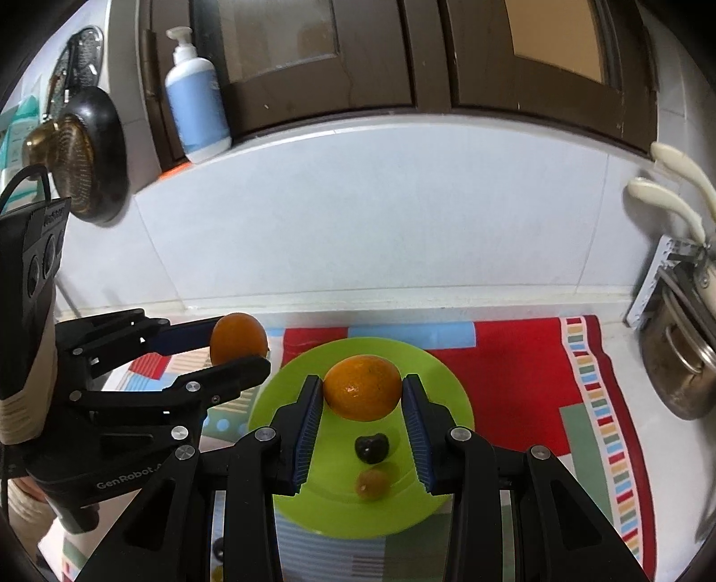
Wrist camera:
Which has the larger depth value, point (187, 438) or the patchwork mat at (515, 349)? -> the patchwork mat at (515, 349)
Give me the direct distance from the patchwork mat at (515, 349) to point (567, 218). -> 6.6 inches
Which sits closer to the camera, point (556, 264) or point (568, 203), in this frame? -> point (568, 203)
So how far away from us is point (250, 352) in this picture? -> 5.6 inches
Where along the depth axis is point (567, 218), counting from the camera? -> 9.2 inches
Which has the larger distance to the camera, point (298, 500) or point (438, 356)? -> point (438, 356)
